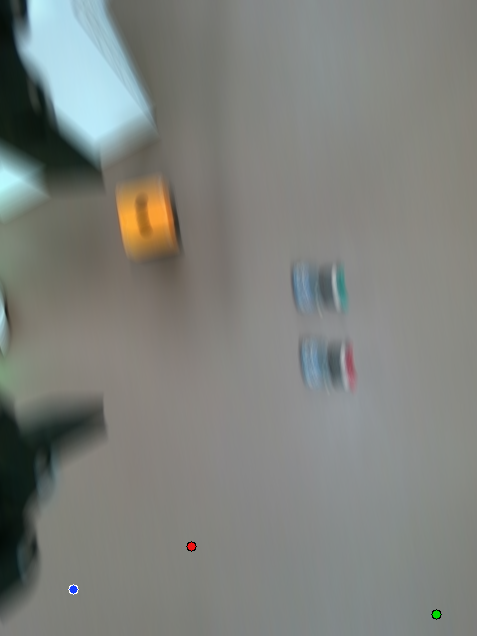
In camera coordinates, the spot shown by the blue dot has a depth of 680 mm.
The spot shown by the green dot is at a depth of 579 mm.
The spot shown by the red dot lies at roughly 645 mm from the camera.
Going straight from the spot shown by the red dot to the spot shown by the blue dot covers 240 mm.
